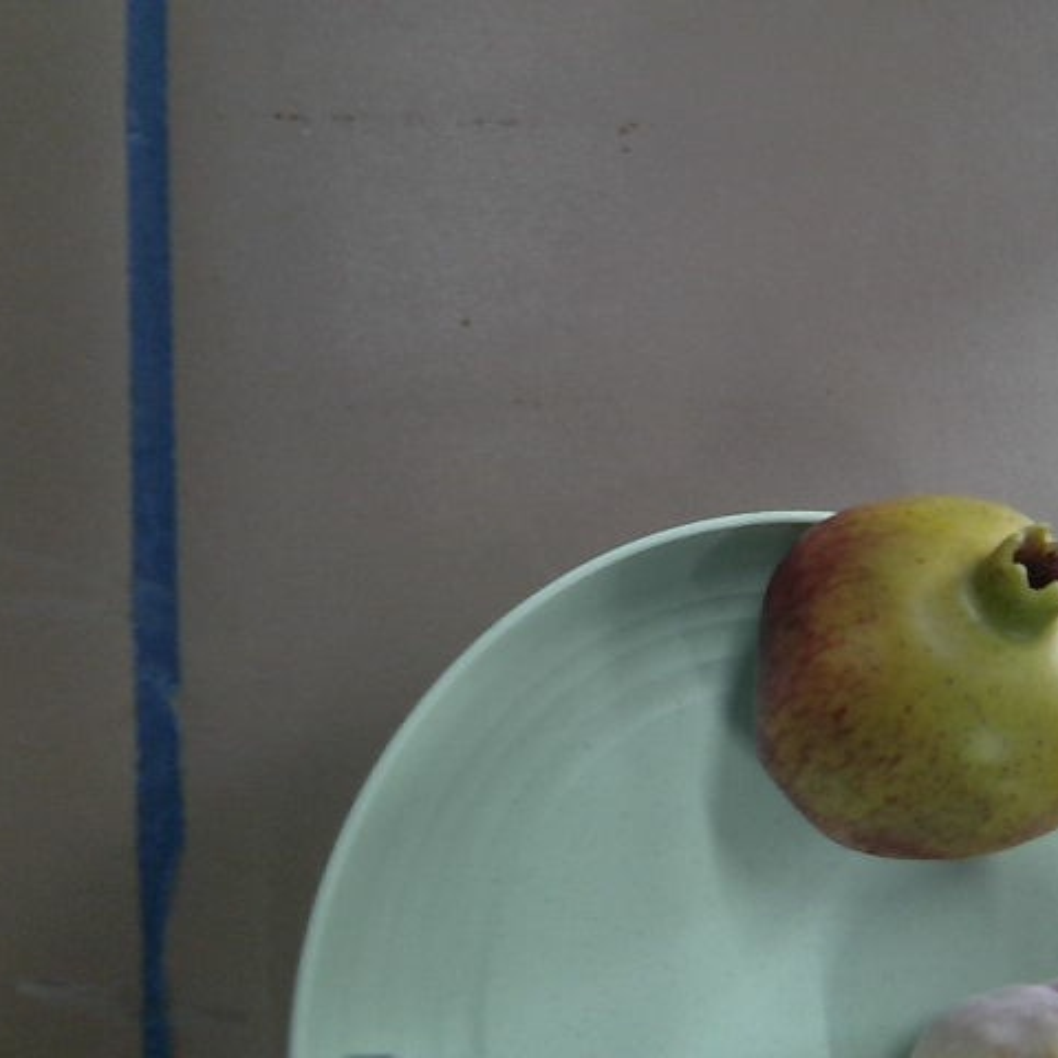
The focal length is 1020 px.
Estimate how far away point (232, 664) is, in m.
0.242
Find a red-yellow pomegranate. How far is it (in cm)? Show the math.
Pixel: (940, 673)
Endpoints: (945, 497), (945, 858)
Span in the image = 858 - 497 = 361 px
True span: about 7.6 cm
Distance = focal length * true span / span in the image = 1020 * 7.6 / 361 = 21.5 cm
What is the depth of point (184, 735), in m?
0.237
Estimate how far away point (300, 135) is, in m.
0.272
